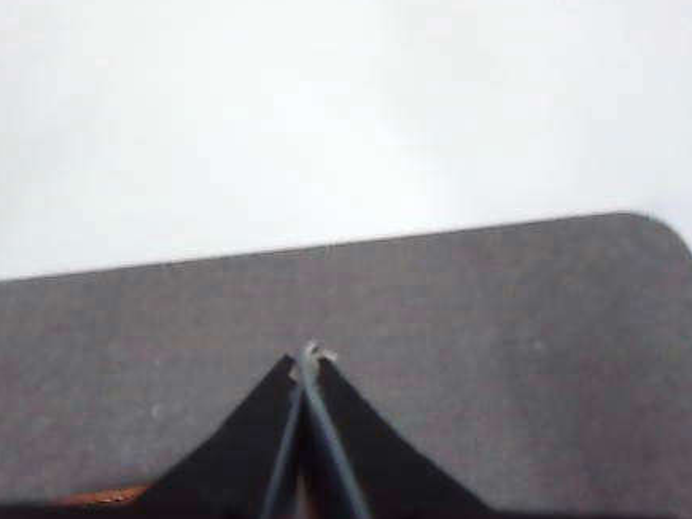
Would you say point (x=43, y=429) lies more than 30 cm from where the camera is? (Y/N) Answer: Y.
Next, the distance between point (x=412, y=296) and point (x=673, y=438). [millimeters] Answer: 254
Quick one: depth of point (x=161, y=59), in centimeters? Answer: 59
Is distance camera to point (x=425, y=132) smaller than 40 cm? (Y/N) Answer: N.
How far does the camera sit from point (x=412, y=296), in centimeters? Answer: 72
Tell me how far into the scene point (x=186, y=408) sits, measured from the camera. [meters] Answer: 0.63
